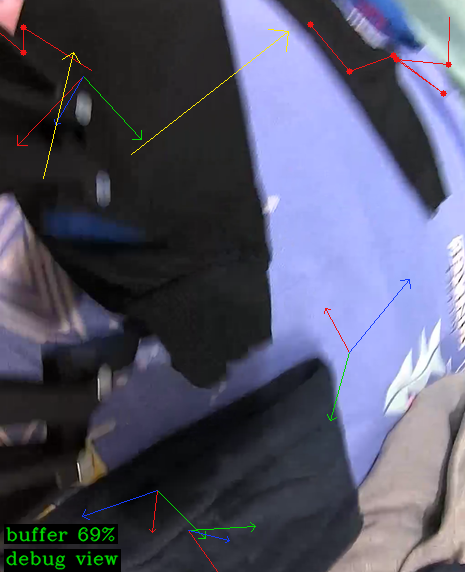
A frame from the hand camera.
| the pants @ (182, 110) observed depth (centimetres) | 14.8 |
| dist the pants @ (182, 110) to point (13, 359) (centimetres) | 16.8 |
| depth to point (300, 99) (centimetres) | 20.4 |
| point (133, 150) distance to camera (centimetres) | 13.3 |
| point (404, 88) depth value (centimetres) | 29.0 |
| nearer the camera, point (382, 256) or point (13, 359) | point (13, 359) |
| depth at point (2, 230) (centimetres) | 9.9 |
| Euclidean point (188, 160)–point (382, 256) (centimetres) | 19.5 |
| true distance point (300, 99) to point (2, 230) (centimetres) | 24.3 |
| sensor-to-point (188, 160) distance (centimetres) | 15.0 |
